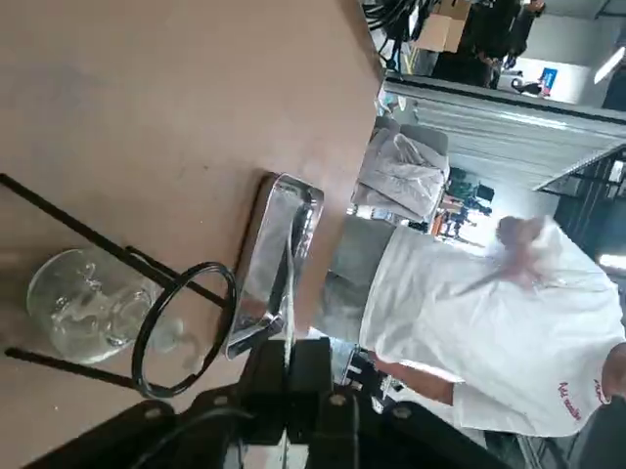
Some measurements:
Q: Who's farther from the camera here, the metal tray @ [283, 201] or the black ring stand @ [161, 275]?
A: metal tray
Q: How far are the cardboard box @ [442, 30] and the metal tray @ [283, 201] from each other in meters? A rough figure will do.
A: 2.35
